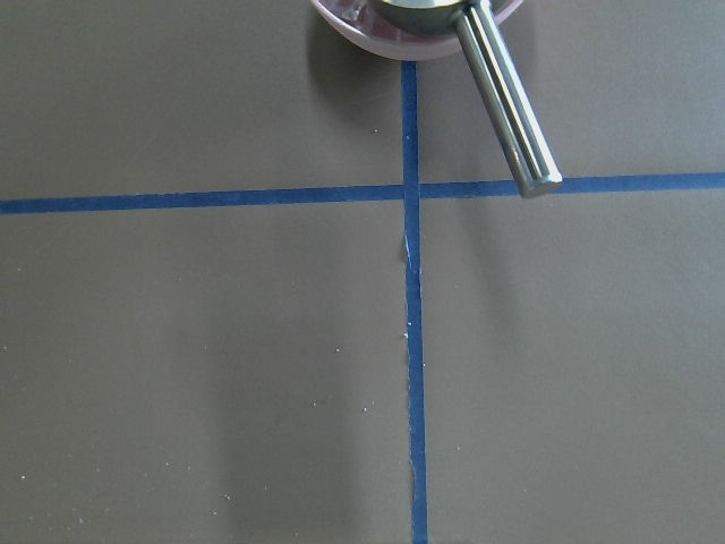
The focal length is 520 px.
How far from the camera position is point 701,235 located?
13.19 inches

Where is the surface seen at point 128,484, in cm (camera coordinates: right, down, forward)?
(-16.1, 14.7, 35.9)

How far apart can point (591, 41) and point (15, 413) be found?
1.527 ft

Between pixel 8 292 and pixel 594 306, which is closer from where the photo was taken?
pixel 594 306

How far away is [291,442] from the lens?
13.83 inches

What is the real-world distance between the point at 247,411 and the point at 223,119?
0.20 metres

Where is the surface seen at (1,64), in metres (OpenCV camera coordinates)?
(-0.257, -0.146, 0.369)

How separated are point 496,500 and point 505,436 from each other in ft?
0.14

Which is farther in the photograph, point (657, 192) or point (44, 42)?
point (44, 42)

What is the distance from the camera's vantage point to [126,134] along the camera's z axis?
36.2cm

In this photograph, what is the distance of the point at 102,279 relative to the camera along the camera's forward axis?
36.2cm

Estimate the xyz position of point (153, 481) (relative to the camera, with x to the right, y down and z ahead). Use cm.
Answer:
(-14.4, 14.4, 35.7)

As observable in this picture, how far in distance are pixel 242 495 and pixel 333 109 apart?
267 mm

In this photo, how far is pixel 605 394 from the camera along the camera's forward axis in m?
0.34

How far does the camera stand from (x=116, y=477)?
359 mm

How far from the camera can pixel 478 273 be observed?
1.129 feet

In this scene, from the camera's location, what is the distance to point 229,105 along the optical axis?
357 mm

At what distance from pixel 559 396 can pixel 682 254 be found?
12.0cm

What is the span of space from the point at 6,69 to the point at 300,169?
0.22m

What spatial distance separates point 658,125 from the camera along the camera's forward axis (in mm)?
338

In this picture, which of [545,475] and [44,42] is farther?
[44,42]
